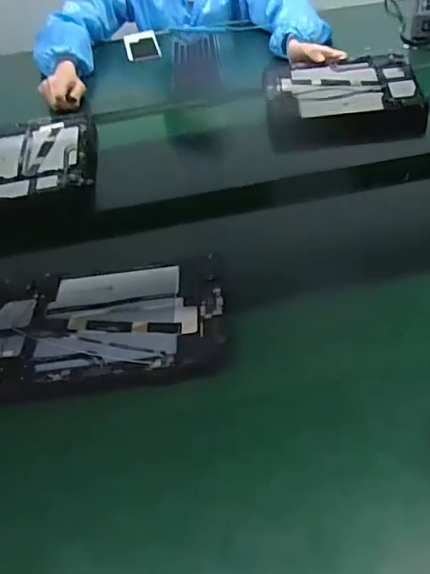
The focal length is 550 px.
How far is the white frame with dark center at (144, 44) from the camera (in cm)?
116.8
